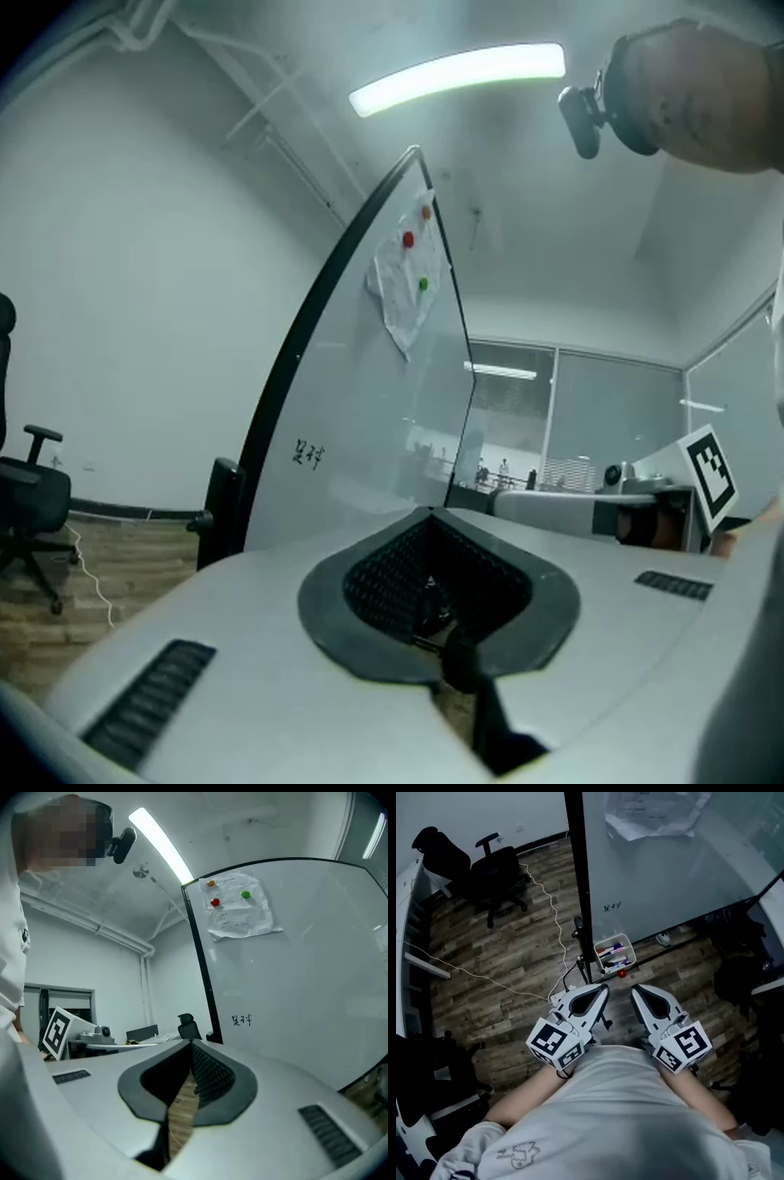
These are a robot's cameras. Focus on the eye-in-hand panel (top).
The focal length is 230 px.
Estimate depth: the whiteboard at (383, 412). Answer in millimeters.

414 mm

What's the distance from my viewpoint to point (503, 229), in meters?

2.061 m

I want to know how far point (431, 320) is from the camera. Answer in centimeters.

53.2 cm

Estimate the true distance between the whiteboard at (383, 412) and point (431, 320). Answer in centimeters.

26.2 cm

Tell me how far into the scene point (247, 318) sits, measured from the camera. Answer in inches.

73.1 in

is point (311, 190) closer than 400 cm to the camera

Yes

